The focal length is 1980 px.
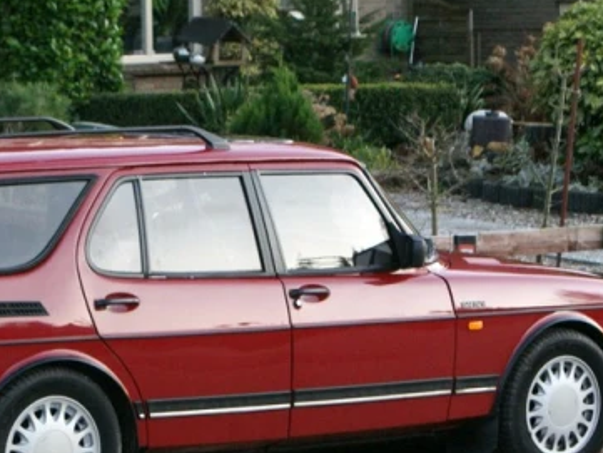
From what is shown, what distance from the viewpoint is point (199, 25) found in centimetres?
2377

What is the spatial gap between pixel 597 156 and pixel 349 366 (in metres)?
12.0

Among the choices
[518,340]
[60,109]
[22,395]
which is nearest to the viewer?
[22,395]

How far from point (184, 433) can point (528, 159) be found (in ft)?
40.5

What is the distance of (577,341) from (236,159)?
6.10 feet

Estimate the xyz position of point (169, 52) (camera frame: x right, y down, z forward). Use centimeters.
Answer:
(-162, -213, 2432)

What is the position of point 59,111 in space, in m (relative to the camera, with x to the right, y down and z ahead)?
(-2.45, -1.17, 20.03)

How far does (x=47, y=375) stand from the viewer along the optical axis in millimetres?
7650

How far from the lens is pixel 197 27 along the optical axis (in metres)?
23.8

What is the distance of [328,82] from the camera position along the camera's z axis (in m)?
23.6

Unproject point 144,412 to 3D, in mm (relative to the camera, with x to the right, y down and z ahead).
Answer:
(-631, 746, 7950)

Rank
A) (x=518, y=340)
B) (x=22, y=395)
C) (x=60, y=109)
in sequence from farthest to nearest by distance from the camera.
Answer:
(x=60, y=109)
(x=518, y=340)
(x=22, y=395)

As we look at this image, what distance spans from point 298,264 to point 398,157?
42.4ft

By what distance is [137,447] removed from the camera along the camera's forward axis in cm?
799

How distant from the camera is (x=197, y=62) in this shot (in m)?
23.3

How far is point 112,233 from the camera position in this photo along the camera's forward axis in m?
8.02

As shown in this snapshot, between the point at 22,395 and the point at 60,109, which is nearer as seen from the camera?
the point at 22,395

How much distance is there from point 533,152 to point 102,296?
43.7 feet

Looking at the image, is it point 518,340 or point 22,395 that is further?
point 518,340

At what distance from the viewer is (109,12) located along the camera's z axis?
21674mm

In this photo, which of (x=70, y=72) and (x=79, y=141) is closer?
(x=79, y=141)

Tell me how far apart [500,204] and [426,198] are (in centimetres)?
77

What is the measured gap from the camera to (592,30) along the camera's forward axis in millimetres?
20204
